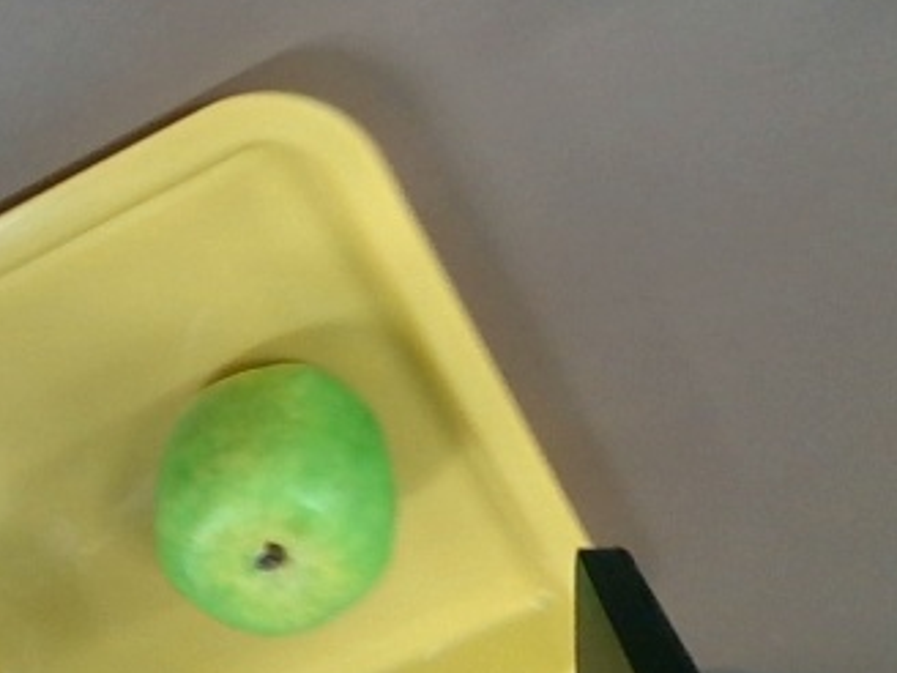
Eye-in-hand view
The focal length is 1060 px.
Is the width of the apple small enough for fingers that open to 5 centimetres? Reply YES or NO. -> NO
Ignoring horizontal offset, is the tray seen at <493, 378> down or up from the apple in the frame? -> up
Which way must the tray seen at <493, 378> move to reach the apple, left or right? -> left
